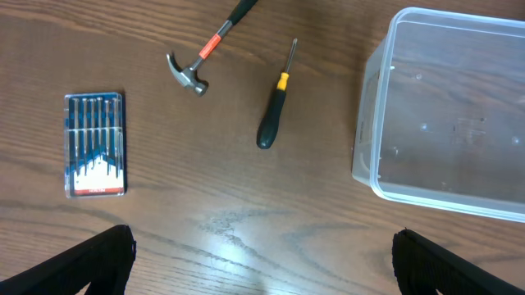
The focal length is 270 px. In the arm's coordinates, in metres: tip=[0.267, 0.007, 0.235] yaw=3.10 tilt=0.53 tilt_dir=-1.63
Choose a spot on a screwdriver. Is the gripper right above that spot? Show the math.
Screwdriver: pixel (268, 128)
Where the gripper would land: (262, 188)
Gap right in the picture ≈ 0.008 m
Gap up in the picture ≈ 0.075 m
Picture right, in the arm's axes = (cos(yaw), sin(yaw)) = (cos(3.10), sin(3.10)) = (-0.999, 0.042)
Picture up, in the arm's axes = (-sin(yaw), cos(yaw)) = (-0.042, -0.999)
Move = gap right × picture right + gap up × picture up = 0.008 × (-0.999, 0.042) + 0.075 × (-0.042, -0.999) = (-0.011, -0.075) m
New position = tip + move = (0.267, 0.007) + (-0.011, -0.075) = (0.256, -0.068) m
Distance to move = √((-0.011)² + (-0.075)²) = 0.076 m
Lined up (within 0.02 m)? 0.076 ≥ 0.02, so no
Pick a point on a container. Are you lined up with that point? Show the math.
Container: pixel (440, 147)
Where the gripper would land: (262, 188)
Gap right in the picture ≈ 0.229 m
Gap up in the picture ≈ 0.054 m
Picture right, in the arm's axes = (cos(yaw), sin(yaw)) = (cos(3.10), sin(3.10)) = (-0.999, 0.042)
Picture up, in the arm's axes = (-sin(yaw), cos(yaw)) = (-0.042, -0.999)
Move = gap right × picture right + gap up × picture up = 0.229 × (-0.999, 0.042) + 0.054 × (-0.042, -0.999) = (-0.231, -0.044) m
New position = tip + move = (0.267, 0.007) + (-0.231, -0.044) = (0.036, -0.037) m
Distance to move = √((-0.231)² + (-0.044)²) = 0.235 m
Lined up (within 0.02 m)? 0.235 ≥ 0.02, so no
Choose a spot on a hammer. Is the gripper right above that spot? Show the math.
Hammer: pixel (184, 74)
Where the gripper would land: (262, 188)
Gap right in the picture ≈ -0.100 m
Gap up in the picture ≈ 0.146 m
Picture right, in the arm's axes = (cos(yaw), sin(yaw)) = (cos(3.10), sin(3.10)) = (-0.999, 0.042)
Picture up, in the arm's axes = (-sin(yaw), cos(yaw)) = (-0.042, -0.999)
Move = gap right × picture right + gap up × picture up = -0.100 × (-0.999, 0.042) + 0.146 × (-0.042, -0.999) = (0.094, -0.150) m
New position = tip + move = (0.267, 0.007) + (0.094, -0.150) = (0.361, -0.143) m
Distance to move = √(0.094² + (-0.150)²) = 0.177 m
Lined up (within 0.02 m)? 0.177 ≥ 0.02, so no
